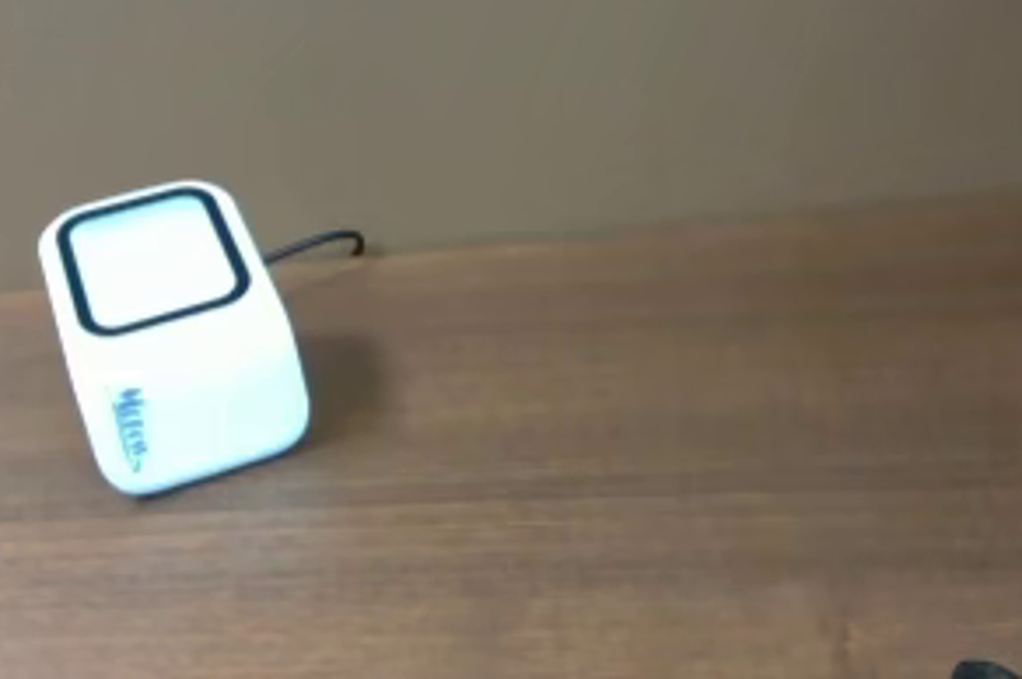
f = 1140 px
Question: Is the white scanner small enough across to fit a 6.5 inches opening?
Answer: yes

